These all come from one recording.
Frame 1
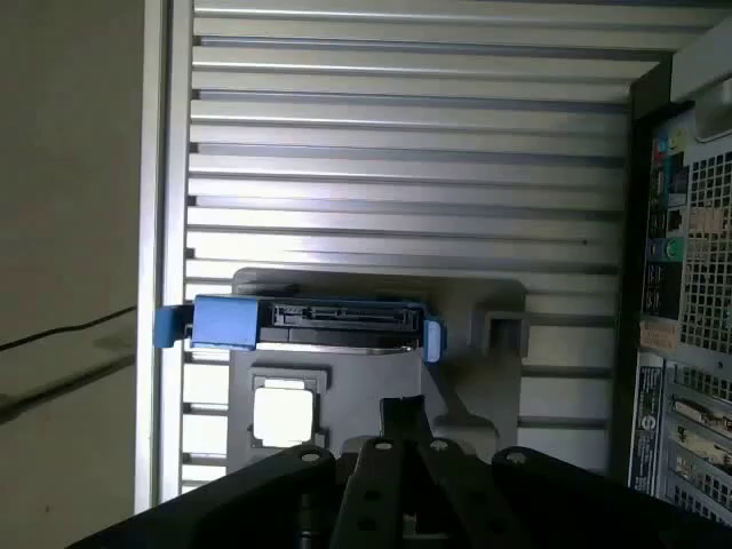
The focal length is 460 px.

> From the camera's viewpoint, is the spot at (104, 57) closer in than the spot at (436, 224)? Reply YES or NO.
NO
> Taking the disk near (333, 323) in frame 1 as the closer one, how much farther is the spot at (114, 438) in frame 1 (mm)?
994
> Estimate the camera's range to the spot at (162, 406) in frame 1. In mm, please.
347
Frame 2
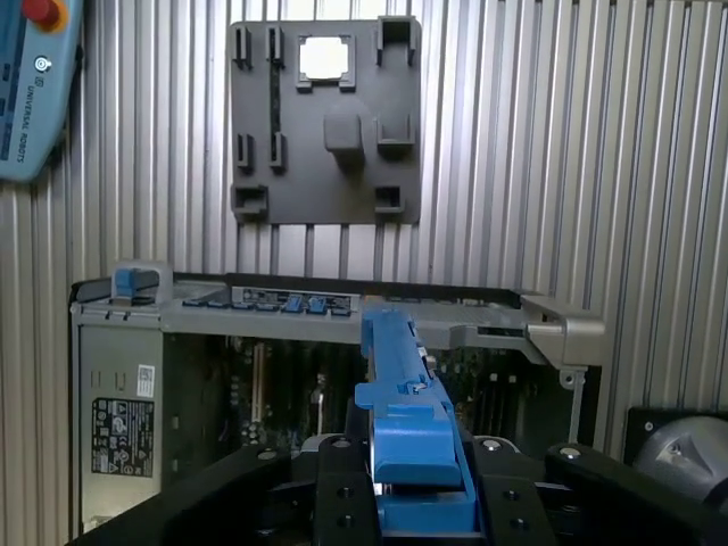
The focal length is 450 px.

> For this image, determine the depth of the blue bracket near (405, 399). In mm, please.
128
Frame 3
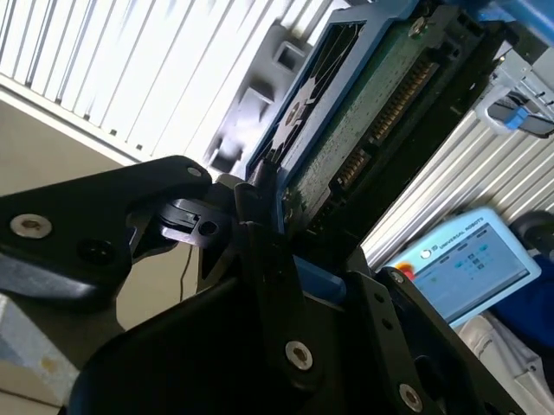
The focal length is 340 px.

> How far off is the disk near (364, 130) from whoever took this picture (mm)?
105
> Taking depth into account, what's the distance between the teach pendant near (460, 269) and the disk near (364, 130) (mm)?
582
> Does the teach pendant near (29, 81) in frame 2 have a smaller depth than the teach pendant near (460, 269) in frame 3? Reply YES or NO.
YES
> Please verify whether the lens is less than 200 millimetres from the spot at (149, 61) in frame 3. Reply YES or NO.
NO
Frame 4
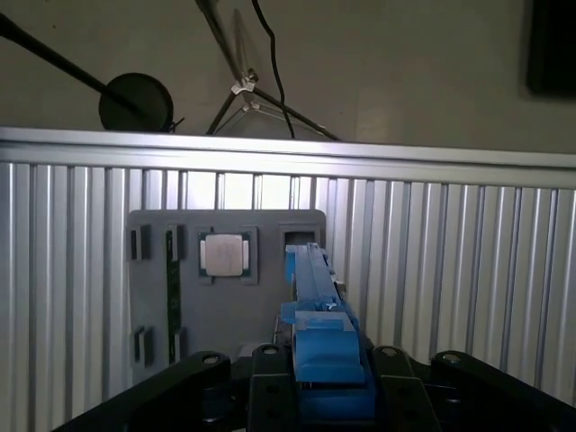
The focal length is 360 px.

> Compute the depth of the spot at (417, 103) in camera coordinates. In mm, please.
1173
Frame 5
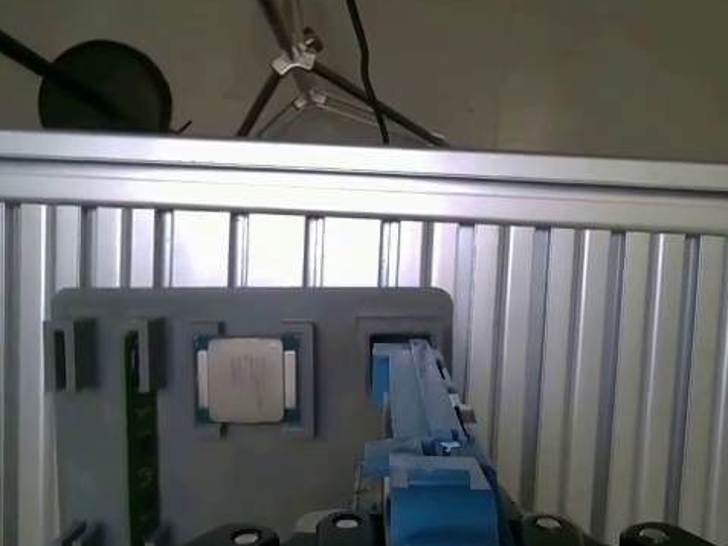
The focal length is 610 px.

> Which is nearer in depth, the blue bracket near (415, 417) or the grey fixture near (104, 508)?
blue bracket
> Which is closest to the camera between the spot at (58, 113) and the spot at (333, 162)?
spot at (333, 162)
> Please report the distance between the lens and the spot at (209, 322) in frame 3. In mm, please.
73
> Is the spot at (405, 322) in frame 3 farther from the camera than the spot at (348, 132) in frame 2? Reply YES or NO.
NO
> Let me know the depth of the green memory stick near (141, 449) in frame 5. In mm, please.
301
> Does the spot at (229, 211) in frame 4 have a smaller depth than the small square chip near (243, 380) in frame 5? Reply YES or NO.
NO
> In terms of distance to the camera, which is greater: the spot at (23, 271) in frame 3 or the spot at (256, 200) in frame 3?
spot at (256, 200) in frame 3
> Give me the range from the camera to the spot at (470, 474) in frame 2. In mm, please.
108
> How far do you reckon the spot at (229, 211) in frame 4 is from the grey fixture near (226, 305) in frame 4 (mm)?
99
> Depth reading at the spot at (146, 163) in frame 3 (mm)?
103
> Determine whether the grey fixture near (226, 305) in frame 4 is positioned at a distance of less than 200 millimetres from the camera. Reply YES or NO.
NO
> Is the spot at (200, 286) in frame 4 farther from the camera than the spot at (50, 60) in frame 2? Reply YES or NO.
NO
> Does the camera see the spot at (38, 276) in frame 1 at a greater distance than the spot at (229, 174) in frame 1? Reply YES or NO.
YES
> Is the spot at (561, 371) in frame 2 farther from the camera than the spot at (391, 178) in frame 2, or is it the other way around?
spot at (391, 178) in frame 2
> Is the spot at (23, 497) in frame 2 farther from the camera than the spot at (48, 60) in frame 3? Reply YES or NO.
YES
